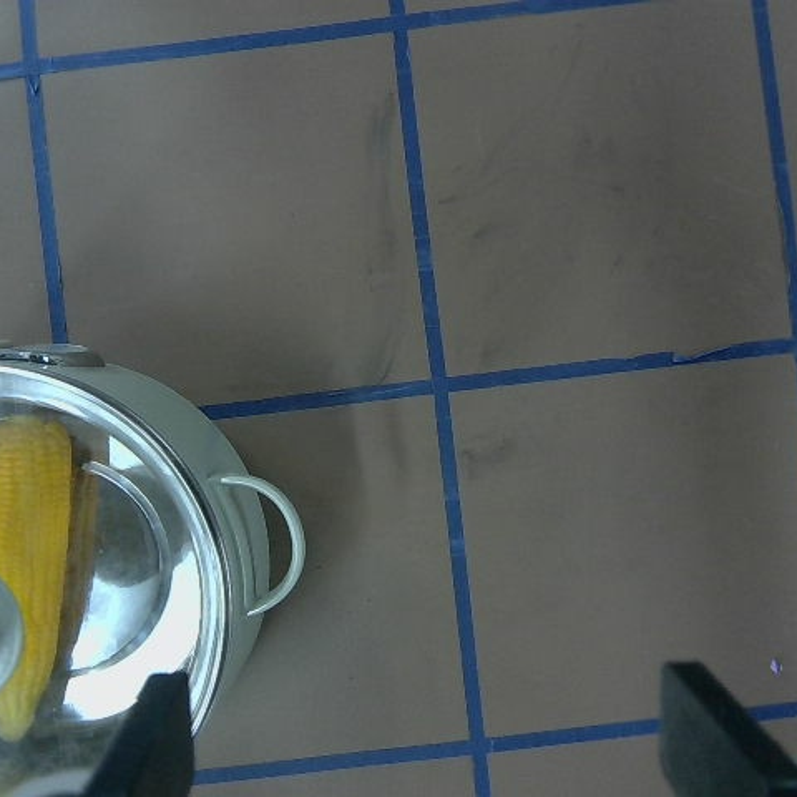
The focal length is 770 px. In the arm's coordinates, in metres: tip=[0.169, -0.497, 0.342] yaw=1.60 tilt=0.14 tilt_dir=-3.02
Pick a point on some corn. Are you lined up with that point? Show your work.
Corn: at (20, 480)
Going straight down, the gripper lands at: (390, 509)
Offset right in the image ≈ -0.199 m
Offset up in the image ≈ 0.028 m
Image right, in the arm's axes = (cos(yaw), sin(yaw)) = (cos(1.60), sin(1.60)) = (-0.029, 1.000)
Image up, in the arm's axes = (-sin(yaw), cos(yaw)) = (-1.000, -0.029)
Move = offset right · image right + offset up · image up = -0.199 · (-0.029, 1.000) + 0.028 · (-1.000, -0.029) = (-0.022, -0.200) m
Goal = tip + move = (0.169, -0.497) + (-0.022, -0.200) = (0.147, -0.697) m
Length of the move = √((-0.022)² + (-0.200)²) = 0.201 m
Lined up (within 0.02 m)? 0.201 ≥ 0.02, so no
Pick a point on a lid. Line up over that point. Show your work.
Lid: at (24, 560)
Going straight down, the gripper lands at: (390, 509)
Offset right in the image ≈ -0.200 m
Offset up in the image ≈ -0.015 m
Image right, in the arm's axes = (cos(yaw), sin(yaw)) = (cos(1.60), sin(1.60)) = (-0.029, 1.000)
Image up, in the arm's axes = (-sin(yaw), cos(yaw)) = (-1.000, -0.029)
Move = offset right · image right + offset up · image up = -0.200 · (-0.029, 1.000) + (-0.015) · (-1.000, -0.029) = (0.021, -0.200) m
Goal = tip + move = (0.169, -0.497) + (0.021, -0.200) = (0.190, -0.697) m
Length of the move = √(0.021² + (-0.200)²) = 0.201 m
Lined up before moving (within 0.02 m)? 0.201 ≥ 0.02, so no
